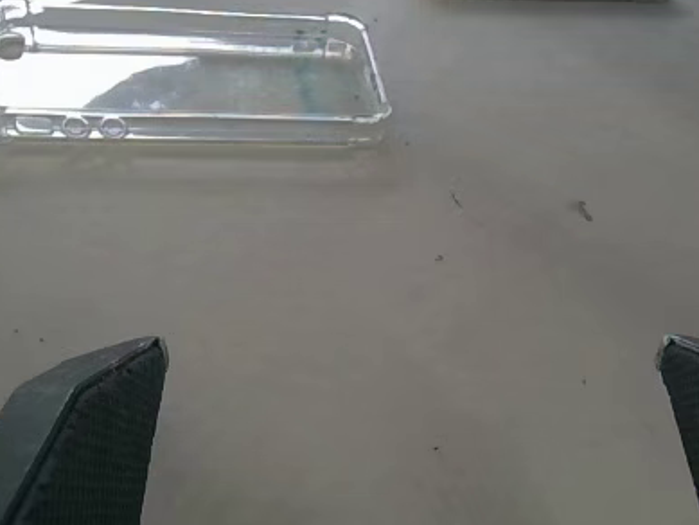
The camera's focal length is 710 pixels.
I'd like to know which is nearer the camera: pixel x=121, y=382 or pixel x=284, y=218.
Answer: pixel x=121, y=382
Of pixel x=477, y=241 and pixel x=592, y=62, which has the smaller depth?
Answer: pixel x=477, y=241
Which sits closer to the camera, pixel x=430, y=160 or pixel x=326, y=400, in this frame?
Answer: pixel x=326, y=400
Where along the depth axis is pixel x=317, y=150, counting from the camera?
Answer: 201 mm
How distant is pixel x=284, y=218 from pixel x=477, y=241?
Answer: 49 mm
